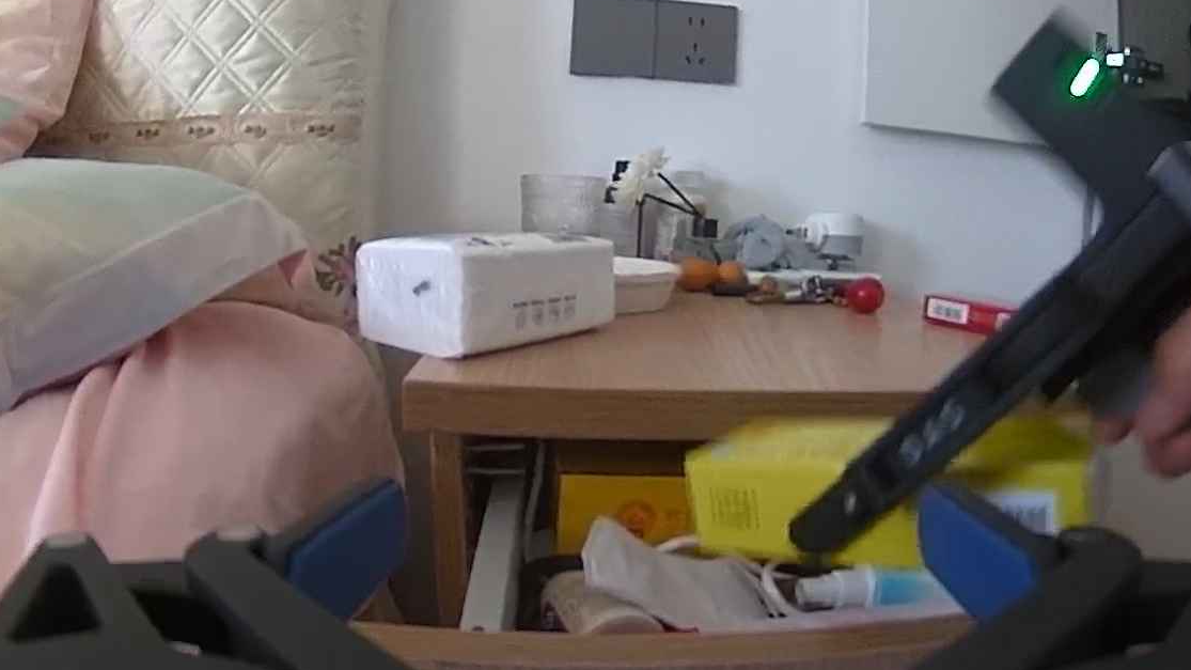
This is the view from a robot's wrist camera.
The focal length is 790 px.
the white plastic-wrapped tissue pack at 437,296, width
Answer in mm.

61mm

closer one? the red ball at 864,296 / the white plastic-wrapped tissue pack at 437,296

The white plastic-wrapped tissue pack

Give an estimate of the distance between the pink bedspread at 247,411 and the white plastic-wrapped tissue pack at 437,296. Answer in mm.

131mm

